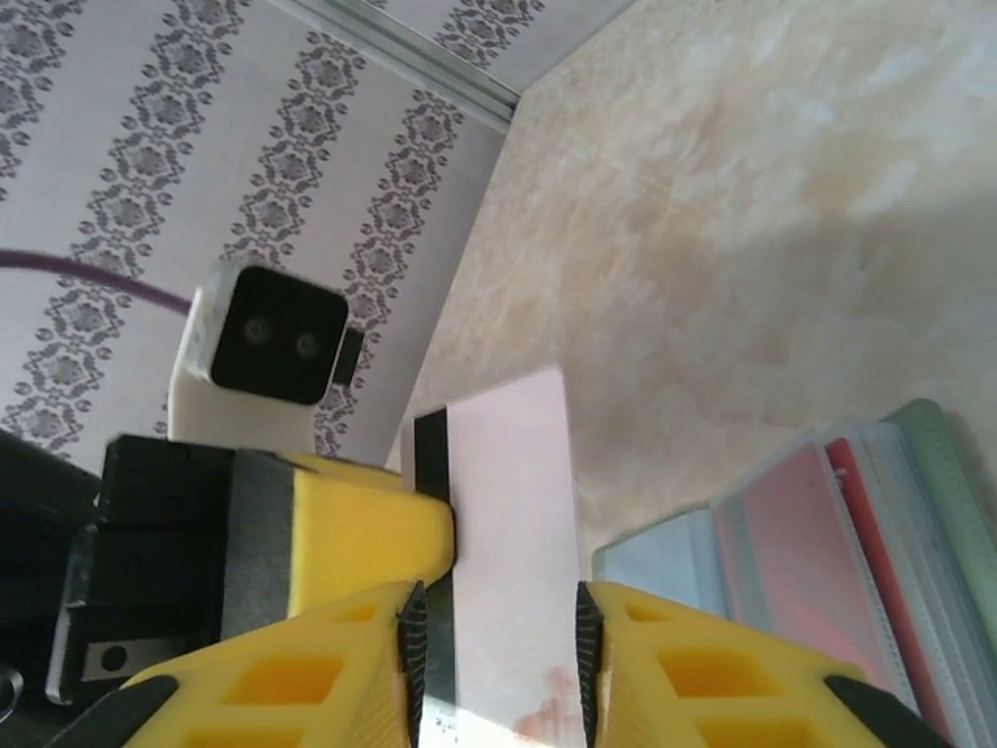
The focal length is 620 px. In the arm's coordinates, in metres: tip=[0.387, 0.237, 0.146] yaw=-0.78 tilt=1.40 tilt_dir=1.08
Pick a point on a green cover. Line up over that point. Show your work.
Green cover: pixel (923, 421)
Going straight down, the gripper lands at: (944, 721)
Error right in the image ≈ 0.027 m, after correcting for the viewing angle (in raw pixels, the point is left of the landing spot)
Error up in the image ≈ 0.071 m
Image right, in the arm's axes = (cos(yaw), sin(yaw)) = (cos(-0.78), sin(-0.78)) = (0.711, -0.703)
Image up, in the arm's axes = (-sin(yaw), cos(yaw)) = (0.703, 0.711)
Move = error right × image right + error up × image up = 0.027 × (0.711, -0.703) + 0.071 × (0.703, 0.711) = (0.069, 0.031) m
Goal = tip + move = (0.387, 0.237) + (0.069, 0.031) = (0.456, 0.268) m
Distance to move = √(0.069² + 0.031²) = 0.076 m
Already lined up (within 0.02 m)? 0.076 ≥ 0.02, so no
